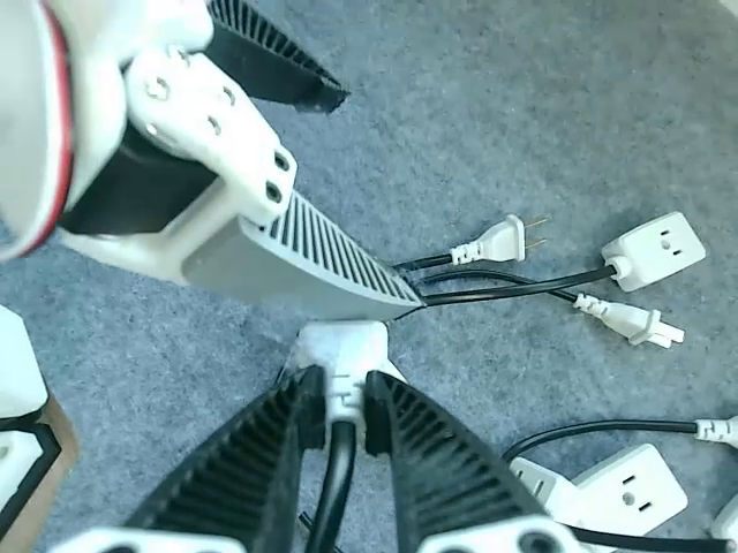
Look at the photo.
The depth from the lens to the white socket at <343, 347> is 5.3 inches.
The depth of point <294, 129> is 11.3 inches.
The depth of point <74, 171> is 3.4 inches.
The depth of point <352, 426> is 4.7 inches.
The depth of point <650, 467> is 8.9 inches.
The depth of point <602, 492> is 8.7 inches.
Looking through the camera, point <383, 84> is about 12.1 inches away.
